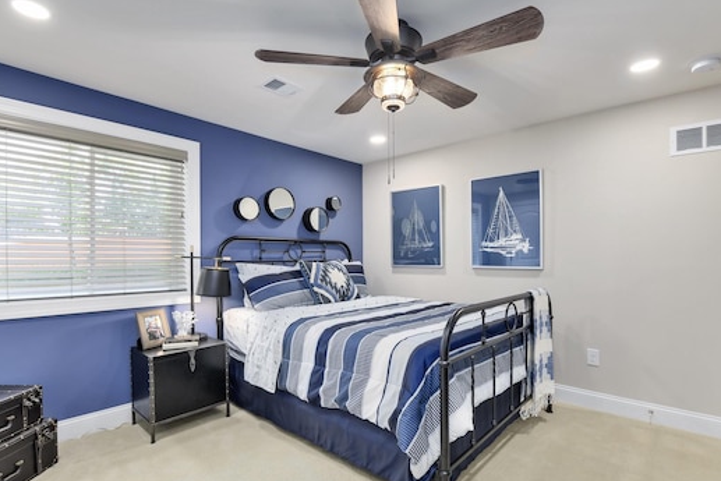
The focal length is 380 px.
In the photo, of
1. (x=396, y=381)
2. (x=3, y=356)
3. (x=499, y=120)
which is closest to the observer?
(x=396, y=381)

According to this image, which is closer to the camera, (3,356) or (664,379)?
(3,356)

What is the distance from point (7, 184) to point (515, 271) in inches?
157

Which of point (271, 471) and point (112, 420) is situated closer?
point (271, 471)

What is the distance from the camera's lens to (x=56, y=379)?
2512 millimetres

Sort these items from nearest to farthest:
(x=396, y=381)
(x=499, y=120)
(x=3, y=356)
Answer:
(x=396, y=381), (x=3, y=356), (x=499, y=120)

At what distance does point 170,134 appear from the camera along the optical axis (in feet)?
10.5

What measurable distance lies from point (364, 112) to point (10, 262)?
107 inches

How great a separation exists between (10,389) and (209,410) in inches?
52.5

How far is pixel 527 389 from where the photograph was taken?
2792 millimetres

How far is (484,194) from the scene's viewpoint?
12.7ft

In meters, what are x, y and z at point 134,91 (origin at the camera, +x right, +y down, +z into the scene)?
(-1.66, -1.09, 2.83)

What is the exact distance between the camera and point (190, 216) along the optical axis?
328 cm

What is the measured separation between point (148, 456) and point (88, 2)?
2556 mm

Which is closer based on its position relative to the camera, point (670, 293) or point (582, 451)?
point (582, 451)

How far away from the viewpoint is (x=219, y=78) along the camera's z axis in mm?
2648

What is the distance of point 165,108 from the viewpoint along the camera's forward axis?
3159 millimetres

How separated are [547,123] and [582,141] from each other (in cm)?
35

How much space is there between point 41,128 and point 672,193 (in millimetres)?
4480

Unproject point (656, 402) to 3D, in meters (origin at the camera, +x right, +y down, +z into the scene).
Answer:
(2.25, 1.24, 2.93)

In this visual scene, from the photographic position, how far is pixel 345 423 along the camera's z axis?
2244 mm

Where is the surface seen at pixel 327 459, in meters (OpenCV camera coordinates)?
(-0.21, 1.37, 2.33)

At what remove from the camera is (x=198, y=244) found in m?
3.33
